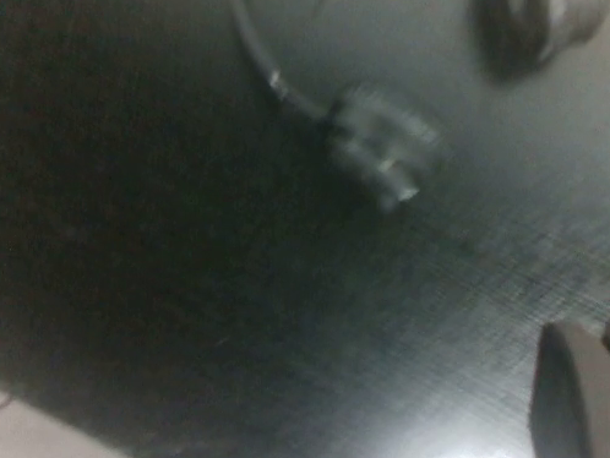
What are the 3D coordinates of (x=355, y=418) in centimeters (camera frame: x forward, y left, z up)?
(42.2, -2.9, -10.9)

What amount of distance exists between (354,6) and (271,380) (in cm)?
22.3

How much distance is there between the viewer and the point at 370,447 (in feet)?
1.382

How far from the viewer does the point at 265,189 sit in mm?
430

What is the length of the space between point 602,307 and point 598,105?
11.9 cm

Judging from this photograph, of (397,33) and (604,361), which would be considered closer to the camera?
(604,361)

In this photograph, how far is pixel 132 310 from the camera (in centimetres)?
42.4

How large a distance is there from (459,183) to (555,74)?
0.086 meters

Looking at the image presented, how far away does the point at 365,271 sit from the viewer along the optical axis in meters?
0.429

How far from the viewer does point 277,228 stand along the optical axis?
0.429 m

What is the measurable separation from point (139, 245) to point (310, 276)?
100 mm

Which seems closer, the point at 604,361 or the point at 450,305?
the point at 604,361

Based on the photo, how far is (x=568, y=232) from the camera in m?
0.434

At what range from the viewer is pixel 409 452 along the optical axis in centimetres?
42.1

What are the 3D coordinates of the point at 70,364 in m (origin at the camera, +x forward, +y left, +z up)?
(0.421, 0.133, -0.077)

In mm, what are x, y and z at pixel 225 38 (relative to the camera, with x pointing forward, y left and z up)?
(435, 46, 111)

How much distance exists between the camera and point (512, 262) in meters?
0.432

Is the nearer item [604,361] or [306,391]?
[604,361]

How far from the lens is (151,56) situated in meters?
0.433

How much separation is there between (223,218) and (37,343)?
0.414 feet

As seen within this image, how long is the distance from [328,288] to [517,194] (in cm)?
12.4
